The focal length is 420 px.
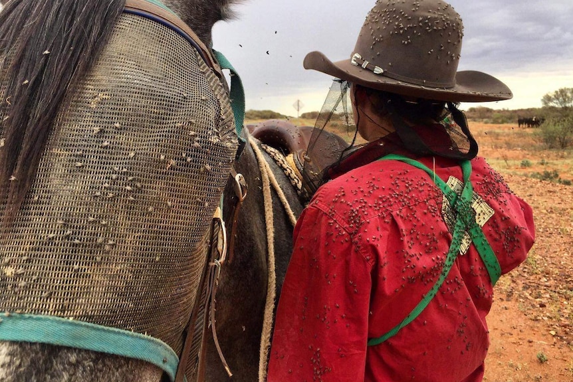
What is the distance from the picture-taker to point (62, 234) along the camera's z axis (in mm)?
893

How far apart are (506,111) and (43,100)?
6418 centimetres

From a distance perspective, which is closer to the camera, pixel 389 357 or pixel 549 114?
pixel 389 357

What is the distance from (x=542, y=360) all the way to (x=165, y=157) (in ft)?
17.4

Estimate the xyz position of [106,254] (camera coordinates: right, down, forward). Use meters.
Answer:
(-0.40, 0.14, 0.92)

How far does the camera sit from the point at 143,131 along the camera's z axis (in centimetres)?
101

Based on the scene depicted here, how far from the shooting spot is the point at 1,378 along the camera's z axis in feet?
2.69

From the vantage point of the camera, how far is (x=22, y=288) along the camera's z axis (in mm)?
863

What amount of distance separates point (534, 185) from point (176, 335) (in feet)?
41.5

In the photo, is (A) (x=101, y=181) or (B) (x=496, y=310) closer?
(A) (x=101, y=181)

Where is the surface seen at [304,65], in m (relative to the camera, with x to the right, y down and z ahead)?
(0.07, -0.53, 1.78)

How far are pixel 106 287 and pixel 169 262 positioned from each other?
0.16m

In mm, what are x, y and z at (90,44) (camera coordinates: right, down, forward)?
(-510, -381, 1089)

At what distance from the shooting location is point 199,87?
1182mm

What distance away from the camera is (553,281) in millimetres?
6426

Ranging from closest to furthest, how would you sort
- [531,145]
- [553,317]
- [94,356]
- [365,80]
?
[94,356] → [365,80] → [553,317] → [531,145]

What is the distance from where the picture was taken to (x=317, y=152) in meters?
2.09

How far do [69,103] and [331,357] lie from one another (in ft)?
3.41

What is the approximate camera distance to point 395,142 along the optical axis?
1561 mm

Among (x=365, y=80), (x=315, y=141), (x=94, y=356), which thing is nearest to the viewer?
(x=94, y=356)

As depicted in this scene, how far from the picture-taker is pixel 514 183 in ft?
38.8

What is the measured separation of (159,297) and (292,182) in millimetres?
1602

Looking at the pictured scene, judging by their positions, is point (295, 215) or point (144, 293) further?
point (295, 215)
